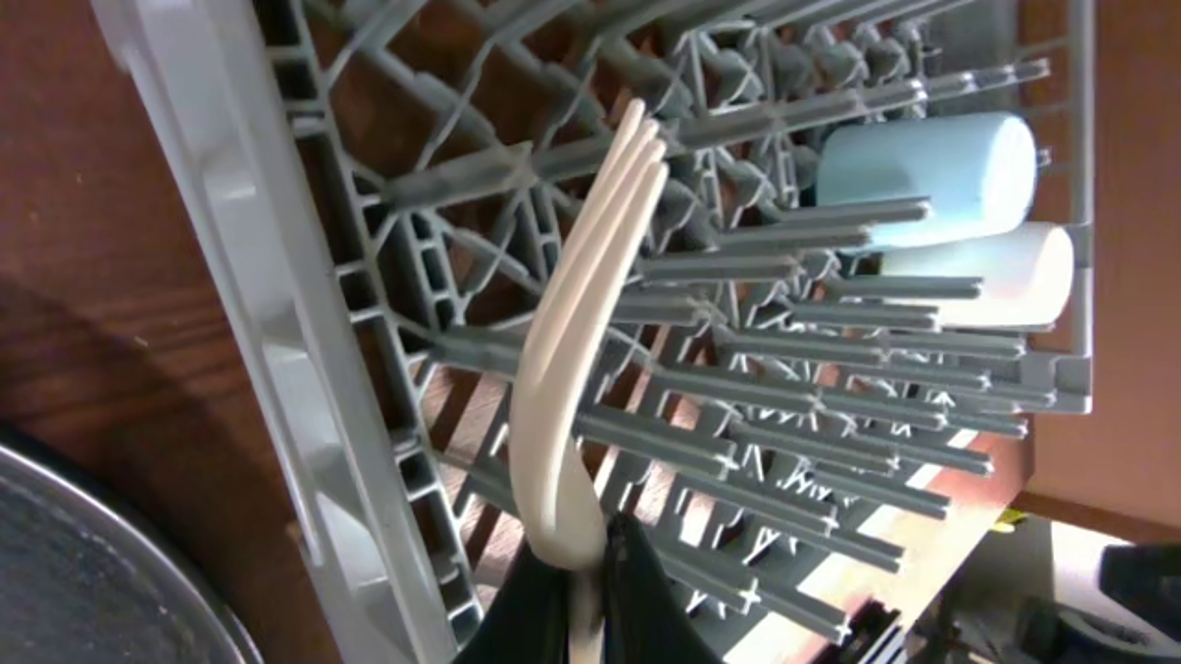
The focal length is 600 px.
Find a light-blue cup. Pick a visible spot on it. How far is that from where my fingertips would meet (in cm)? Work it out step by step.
Where the fingertips would meet: pixel (585, 545), depth ≈ 9.5 cm
Light-blue cup: pixel (956, 159), depth ≈ 28.6 cm
Forward = object depth - fingertip depth = 28.6 - 9.5 = 19.1 cm
Right of the fingertips ≈ 17.7 cm
Down from the fingertips ≈ -11.8 cm
Distance = sqrt(forward^2 + right^2 + down^2) = sqrt(19.1^2 + 17.7^2 + (-11.8)^2) = 28.6 cm
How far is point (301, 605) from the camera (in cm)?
21.1
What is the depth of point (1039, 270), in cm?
32.7
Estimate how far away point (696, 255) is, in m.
0.251
